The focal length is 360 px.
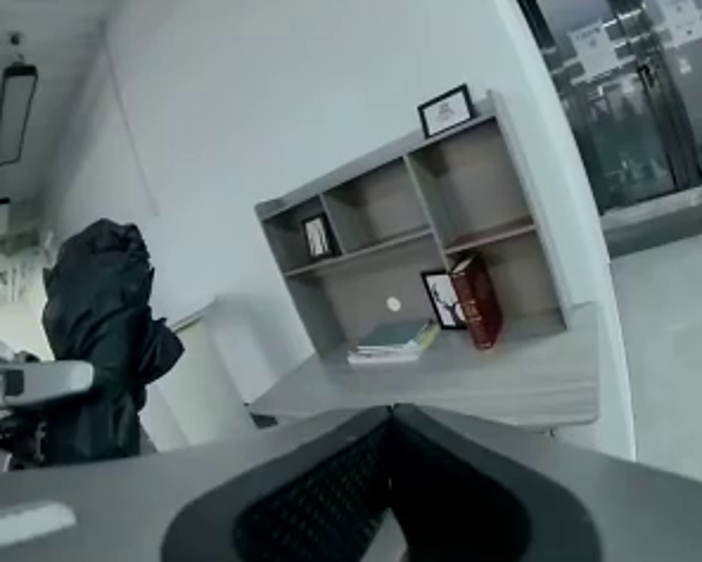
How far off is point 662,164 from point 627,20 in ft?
4.63

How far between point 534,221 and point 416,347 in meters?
0.51

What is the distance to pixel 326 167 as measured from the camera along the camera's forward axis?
1.19m

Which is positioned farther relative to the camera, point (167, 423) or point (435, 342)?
point (167, 423)

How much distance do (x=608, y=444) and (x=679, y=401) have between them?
508mm

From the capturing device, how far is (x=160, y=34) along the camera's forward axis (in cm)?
146.5

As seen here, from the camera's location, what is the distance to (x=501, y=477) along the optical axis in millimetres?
69

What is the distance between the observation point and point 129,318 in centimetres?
28.2

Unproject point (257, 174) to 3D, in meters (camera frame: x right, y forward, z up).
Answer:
(-0.384, 1.387, 0.423)

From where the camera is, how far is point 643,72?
88.77 inches

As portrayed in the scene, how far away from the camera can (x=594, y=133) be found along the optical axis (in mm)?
2744

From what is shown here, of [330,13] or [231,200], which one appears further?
[231,200]

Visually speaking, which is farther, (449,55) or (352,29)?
(352,29)

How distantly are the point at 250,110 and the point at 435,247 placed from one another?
2.937ft

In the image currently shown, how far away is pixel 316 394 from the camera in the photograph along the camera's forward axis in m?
1.10

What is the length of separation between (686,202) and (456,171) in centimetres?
306.8

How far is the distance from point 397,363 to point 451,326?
219mm

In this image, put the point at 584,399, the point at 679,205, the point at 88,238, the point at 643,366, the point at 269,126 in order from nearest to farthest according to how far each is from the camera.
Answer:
the point at 88,238 → the point at 584,399 → the point at 269,126 → the point at 643,366 → the point at 679,205

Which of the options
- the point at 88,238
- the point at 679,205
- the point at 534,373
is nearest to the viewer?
the point at 88,238

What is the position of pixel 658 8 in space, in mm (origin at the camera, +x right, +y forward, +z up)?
(2707, 1925, 2384)

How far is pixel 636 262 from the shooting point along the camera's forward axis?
238.4 centimetres

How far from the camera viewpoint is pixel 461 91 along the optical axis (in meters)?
0.84

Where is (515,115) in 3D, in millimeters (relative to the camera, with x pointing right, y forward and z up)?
(423, 796, 426)
